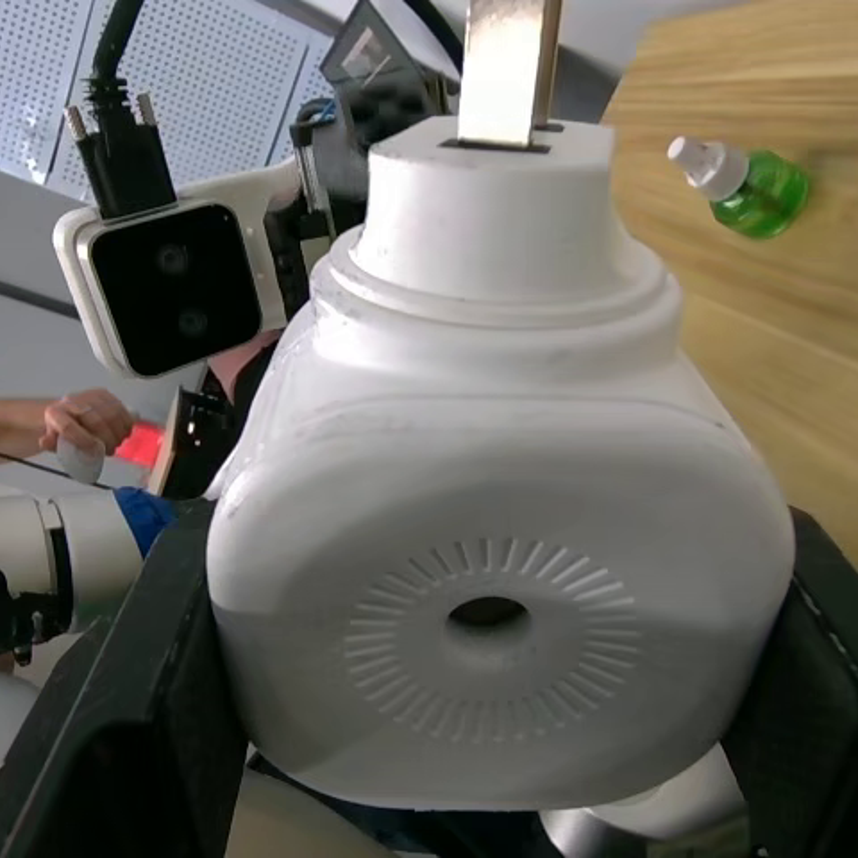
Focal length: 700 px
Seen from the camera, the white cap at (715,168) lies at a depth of 375 mm.
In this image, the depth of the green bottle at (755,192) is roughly 383 mm.
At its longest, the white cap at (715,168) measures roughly 45 mm.
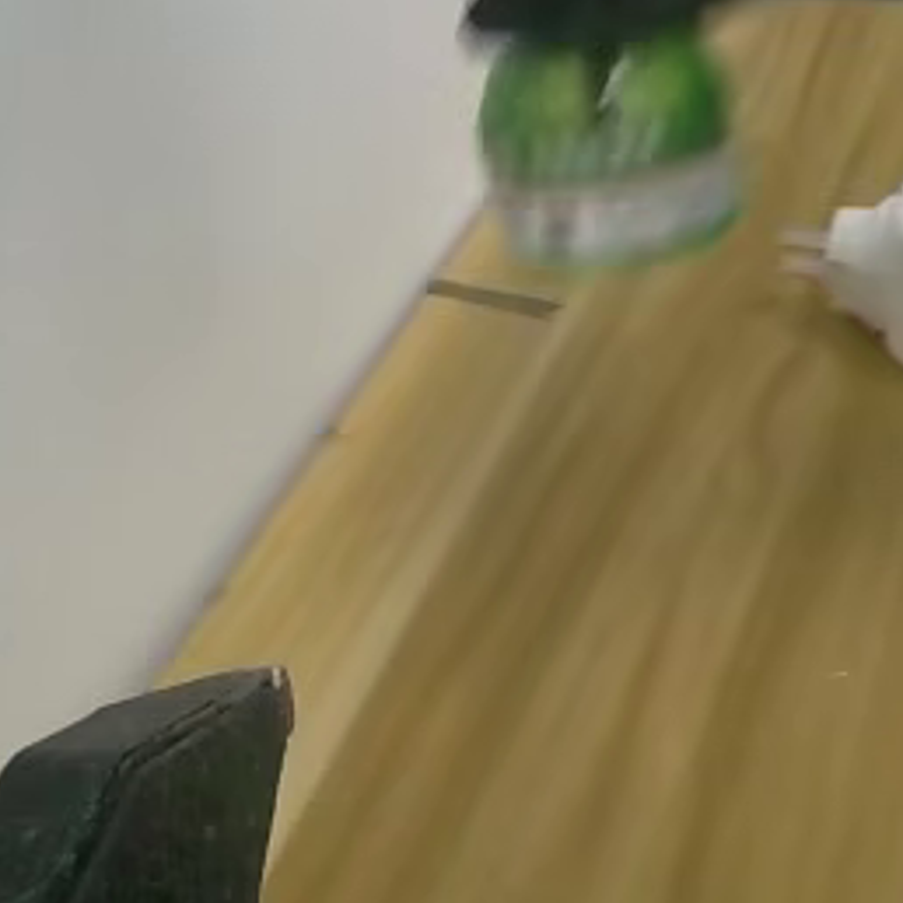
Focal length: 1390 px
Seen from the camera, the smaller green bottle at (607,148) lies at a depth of 225 mm.
